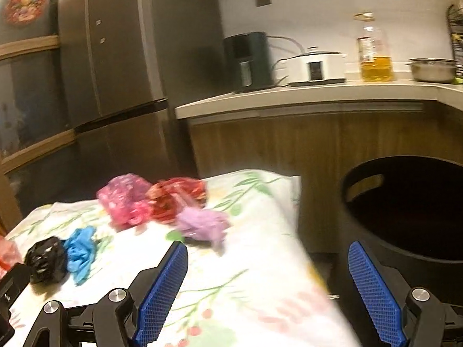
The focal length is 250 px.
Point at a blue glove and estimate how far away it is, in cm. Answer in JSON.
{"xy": [81, 250], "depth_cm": 28.9}
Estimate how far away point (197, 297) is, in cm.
24.1
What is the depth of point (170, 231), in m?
0.370
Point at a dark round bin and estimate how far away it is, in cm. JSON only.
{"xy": [435, 221], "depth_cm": 32.7}
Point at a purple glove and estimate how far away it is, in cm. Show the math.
Position in the image: (195, 223)
Endpoints: (195, 239), (208, 209)
Size in the image = sqrt((208 - 195)**2 + (239 - 209)**2) = 33 px
Actual size ~ 4.5 cm
Distance from the camera = focal length * actual size / size in the image = 250 * 4.5 / 33 = 34.1 cm
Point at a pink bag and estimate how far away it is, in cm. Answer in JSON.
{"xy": [124, 199], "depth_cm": 37.5}
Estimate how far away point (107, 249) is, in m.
0.328
